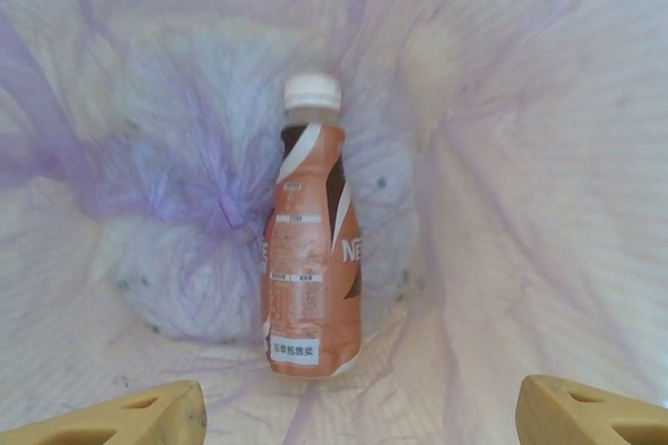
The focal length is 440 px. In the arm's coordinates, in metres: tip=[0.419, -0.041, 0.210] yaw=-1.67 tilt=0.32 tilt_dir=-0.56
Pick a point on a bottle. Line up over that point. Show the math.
Bottle: at (310, 249)
Going straight down, the gripper lands at: (321, 264)
Gap right in the picture ~ -0.006 m
Gap up in the picture ~ 0.007 m
Picture right, in the arm's axes = (cos(yaw), sin(yaw)) = (cos(-1.67), sin(-1.67)) = (-0.099, -0.995)
Picture up, in the arm's axes = (-sin(yaw), cos(yaw)) = (0.995, -0.099)
Move = gap right * picture right + gap up * picture up = -0.006 * (-0.099, -0.995) + 0.007 * (0.995, -0.099) = (0.008, 0.005) m
New position = tip + move = (0.419, -0.041) + (0.008, 0.005) = (0.427, -0.036) m
Distance to move = sqrt(0.008**2 + 0.005**2) = 0.009 m
Already lined up (within 0.02 m)? 0.009 < 0.02, so yes
